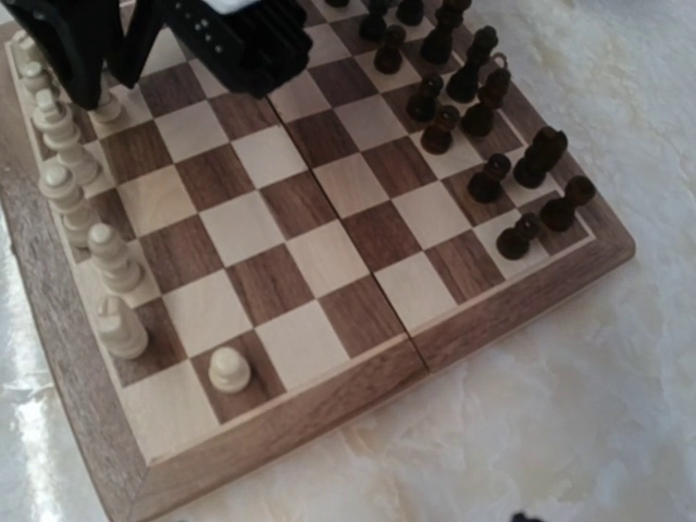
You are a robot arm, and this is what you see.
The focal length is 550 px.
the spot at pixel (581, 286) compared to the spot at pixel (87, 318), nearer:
the spot at pixel (87, 318)
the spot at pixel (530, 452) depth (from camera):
10 inches
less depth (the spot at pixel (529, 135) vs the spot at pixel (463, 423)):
the spot at pixel (463, 423)
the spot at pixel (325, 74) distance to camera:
12 inches
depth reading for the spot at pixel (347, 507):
9 inches
